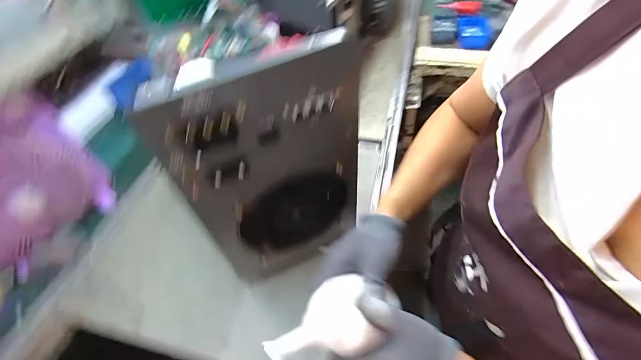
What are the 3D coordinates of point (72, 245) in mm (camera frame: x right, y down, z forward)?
(-581, 154, 709)

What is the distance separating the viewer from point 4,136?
57.1cm

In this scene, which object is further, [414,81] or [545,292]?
[414,81]

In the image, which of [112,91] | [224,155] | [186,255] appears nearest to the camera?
[224,155]

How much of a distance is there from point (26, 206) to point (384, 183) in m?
0.840

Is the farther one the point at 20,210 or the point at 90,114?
the point at 90,114

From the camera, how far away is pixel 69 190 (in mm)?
683

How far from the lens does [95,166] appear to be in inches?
28.01

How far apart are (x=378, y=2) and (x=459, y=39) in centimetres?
33.8

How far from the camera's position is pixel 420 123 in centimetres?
132.2

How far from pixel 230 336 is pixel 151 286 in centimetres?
18.7

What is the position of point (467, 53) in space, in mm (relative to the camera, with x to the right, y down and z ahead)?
(512, -441, 1051)

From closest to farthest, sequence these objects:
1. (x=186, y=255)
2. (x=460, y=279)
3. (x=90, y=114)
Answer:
1. (x=460, y=279)
2. (x=186, y=255)
3. (x=90, y=114)

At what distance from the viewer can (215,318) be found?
57.3cm

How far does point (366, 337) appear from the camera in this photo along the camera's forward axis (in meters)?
0.268

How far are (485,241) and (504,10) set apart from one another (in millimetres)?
1278

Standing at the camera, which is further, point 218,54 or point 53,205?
point 53,205

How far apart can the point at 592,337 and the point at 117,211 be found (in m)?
0.858

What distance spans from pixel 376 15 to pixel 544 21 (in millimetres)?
1113

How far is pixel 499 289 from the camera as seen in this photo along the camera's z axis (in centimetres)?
26.3

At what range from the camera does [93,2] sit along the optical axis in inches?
25.66

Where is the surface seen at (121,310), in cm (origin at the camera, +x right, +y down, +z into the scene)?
(-38.3, 25.1, 58.1)

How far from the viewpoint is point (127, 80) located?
1.099 metres
